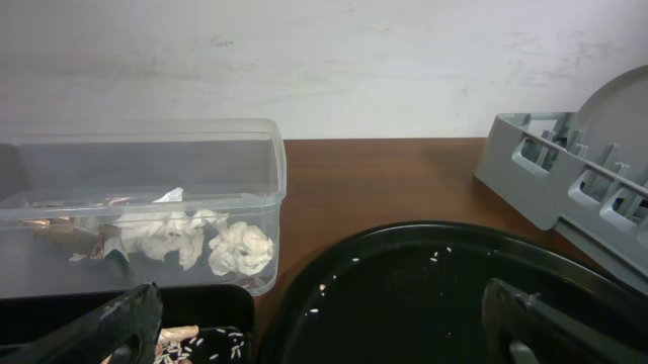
camera range to the spot at pixel (21, 222): 0.255 m
depth of the spot at pixel (24, 92): 0.502 m
sensor-to-spot at pixel (501, 46) distance: 0.604 m
front-most of the spot at pixel (356, 176), the spot at pixel (199, 256): The spot at pixel (199, 256)
the spot at pixel (510, 127) distance from lens: 0.471 m
viewer distance to the spot at pixel (65, 57): 0.490 m
the spot at pixel (199, 256) to the spot at pixel (356, 176) dist: 0.280 m
range the spot at pixel (65, 57) to the spot at pixel (21, 222): 0.357 m
